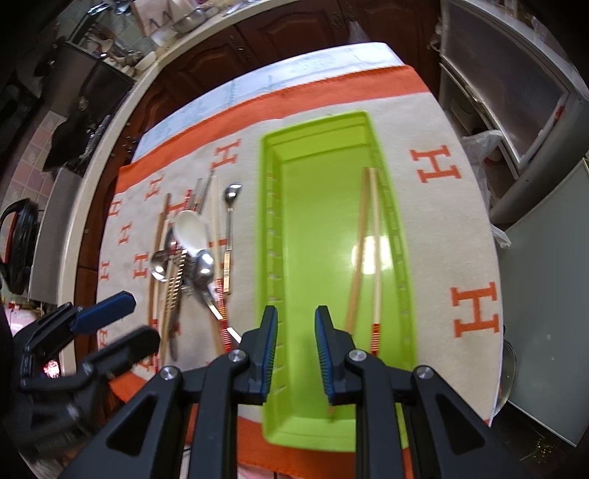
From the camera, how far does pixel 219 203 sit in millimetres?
268

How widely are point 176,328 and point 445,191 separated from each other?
1.114ft

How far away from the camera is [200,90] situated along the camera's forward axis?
705mm

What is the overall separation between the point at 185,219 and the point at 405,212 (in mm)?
245

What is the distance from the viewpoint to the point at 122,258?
0.333m

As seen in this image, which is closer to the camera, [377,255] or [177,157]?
[377,255]

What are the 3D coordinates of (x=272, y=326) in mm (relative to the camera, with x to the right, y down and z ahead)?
(-11, 34, 101)

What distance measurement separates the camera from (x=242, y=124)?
0.295 metres

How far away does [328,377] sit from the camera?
7.4cm

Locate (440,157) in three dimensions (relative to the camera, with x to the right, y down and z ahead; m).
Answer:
(0.150, -0.099, 0.182)

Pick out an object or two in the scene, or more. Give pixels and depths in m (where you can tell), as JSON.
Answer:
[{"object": "plastic bag", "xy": [478, 147]}, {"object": "lime green tray", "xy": [268, 228], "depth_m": 0.197}, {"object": "small metal spoon", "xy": [230, 217], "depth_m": 0.253}, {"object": "white ceramic spoon", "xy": [189, 230], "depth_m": 0.252}]

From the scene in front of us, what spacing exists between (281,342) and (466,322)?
0.536ft

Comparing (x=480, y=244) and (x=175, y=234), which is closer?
(x=480, y=244)

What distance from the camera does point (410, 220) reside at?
0.606ft

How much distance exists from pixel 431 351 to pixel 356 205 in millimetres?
149

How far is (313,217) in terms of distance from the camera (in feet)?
0.710

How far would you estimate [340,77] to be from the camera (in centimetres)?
25.8

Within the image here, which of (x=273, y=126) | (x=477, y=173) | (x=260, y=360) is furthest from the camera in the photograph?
(x=477, y=173)
